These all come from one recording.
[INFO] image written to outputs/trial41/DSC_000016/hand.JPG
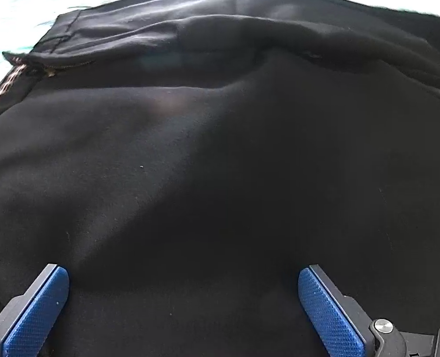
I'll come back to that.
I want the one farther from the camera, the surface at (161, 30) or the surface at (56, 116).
surface at (161, 30)
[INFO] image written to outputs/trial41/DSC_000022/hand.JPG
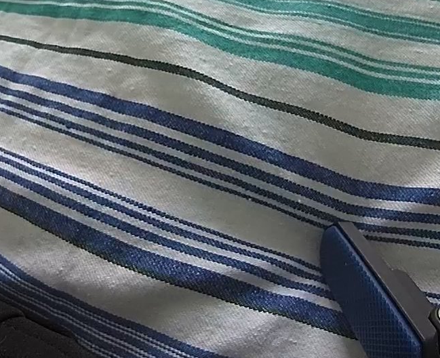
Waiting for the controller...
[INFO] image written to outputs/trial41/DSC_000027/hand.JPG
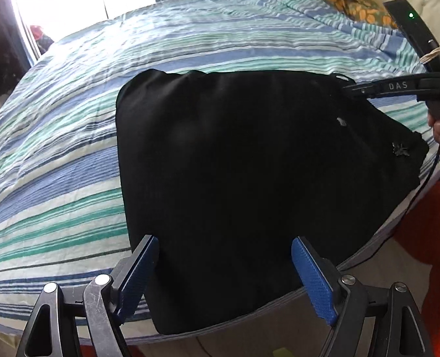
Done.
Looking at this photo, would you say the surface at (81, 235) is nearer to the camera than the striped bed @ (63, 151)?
Yep.
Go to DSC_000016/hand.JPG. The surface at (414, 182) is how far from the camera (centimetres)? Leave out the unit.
12.5
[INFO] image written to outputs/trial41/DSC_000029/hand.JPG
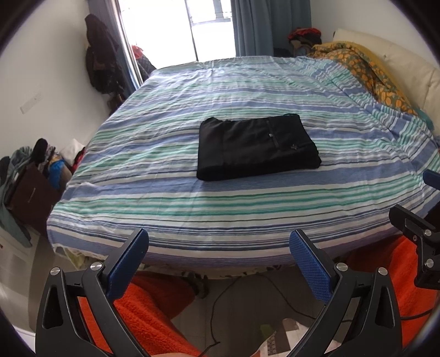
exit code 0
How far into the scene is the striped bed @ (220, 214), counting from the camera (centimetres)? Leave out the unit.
34.8
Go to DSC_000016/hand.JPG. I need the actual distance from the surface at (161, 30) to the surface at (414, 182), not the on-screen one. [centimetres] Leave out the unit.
19.5
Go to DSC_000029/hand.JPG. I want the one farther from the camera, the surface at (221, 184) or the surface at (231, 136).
surface at (231, 136)
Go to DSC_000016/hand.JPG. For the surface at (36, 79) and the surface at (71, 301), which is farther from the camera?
surface at (36, 79)
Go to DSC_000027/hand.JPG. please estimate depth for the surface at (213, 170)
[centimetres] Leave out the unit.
13.9
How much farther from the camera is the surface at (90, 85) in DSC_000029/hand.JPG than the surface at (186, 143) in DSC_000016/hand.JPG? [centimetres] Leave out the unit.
147.1
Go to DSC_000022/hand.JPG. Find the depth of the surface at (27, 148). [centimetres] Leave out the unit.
12.7
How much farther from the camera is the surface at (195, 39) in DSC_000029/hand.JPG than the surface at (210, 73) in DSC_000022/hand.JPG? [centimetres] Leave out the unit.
181.9
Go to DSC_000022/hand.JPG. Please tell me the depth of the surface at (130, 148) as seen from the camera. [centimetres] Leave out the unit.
12.2
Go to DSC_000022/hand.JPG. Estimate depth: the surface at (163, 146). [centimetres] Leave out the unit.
12.0
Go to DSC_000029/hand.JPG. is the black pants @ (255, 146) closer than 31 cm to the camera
Nope.
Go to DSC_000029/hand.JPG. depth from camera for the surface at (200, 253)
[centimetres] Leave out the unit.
31.0
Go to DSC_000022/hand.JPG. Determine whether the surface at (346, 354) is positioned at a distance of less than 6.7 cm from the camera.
Nope.
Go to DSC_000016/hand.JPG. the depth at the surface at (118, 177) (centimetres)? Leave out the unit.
11.9
